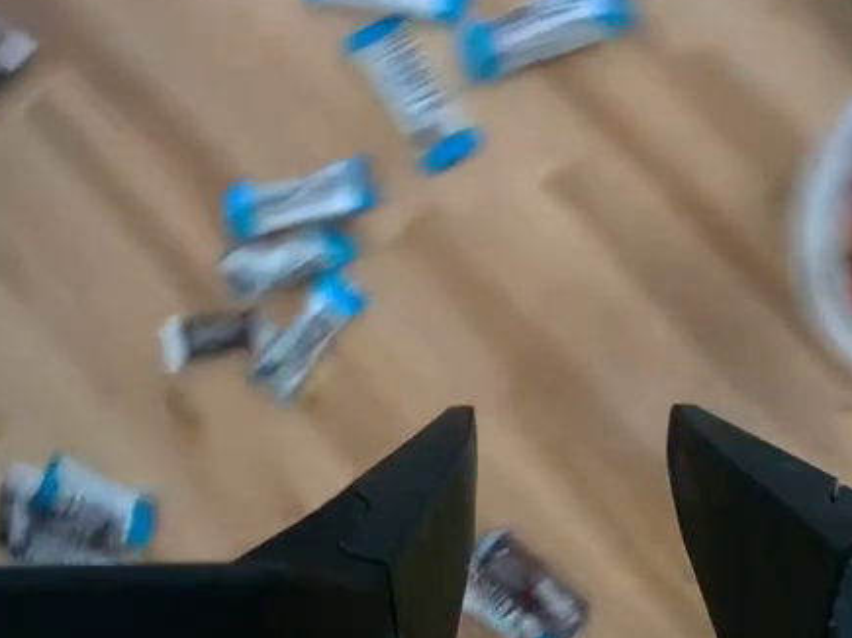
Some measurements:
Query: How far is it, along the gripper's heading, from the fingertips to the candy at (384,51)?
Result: It's 30.6 cm.
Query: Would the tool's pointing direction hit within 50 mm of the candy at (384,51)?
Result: No
